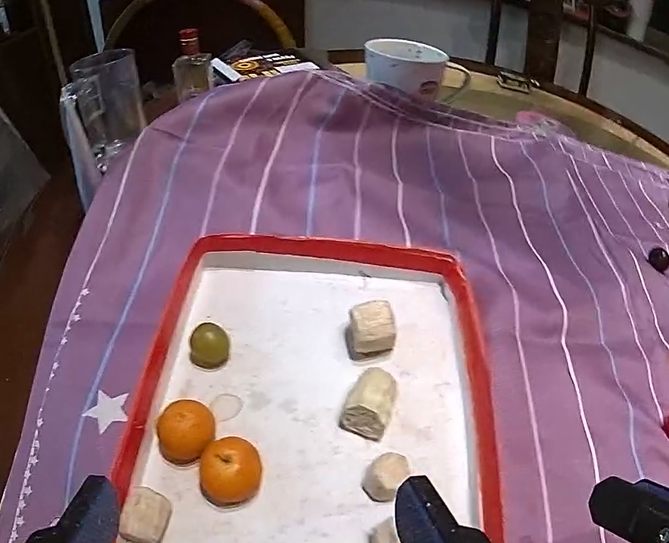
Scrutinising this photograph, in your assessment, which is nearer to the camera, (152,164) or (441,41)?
(152,164)

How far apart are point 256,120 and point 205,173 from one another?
99 millimetres

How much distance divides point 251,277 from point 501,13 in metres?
1.523

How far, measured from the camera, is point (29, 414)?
26.8 cm

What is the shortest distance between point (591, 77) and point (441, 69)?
1.331 meters

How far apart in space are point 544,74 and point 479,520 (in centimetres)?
157.6

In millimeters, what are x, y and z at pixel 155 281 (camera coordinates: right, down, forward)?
(-139, 5, 347)

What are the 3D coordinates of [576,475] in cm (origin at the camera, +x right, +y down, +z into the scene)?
(16.4, 12.2, 25.5)

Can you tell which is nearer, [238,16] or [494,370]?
[494,370]

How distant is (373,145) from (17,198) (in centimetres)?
56.0

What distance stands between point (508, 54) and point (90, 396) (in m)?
1.676

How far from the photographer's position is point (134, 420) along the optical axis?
234 mm

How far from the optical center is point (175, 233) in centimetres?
37.7

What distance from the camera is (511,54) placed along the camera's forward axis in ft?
4.786

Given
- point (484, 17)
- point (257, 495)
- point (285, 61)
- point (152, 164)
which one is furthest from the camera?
point (484, 17)

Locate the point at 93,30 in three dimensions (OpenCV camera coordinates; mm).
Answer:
(-910, -1046, 1554)

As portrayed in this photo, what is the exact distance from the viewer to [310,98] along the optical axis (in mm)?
498

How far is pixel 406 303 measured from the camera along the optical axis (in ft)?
1.147

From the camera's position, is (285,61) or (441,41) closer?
(285,61)

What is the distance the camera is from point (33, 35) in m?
1.131

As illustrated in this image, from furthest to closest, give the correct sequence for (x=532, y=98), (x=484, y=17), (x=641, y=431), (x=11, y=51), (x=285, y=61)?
1. (x=484, y=17)
2. (x=11, y=51)
3. (x=532, y=98)
4. (x=285, y=61)
5. (x=641, y=431)

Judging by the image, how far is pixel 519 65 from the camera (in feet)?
4.843

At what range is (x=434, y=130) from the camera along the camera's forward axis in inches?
22.26
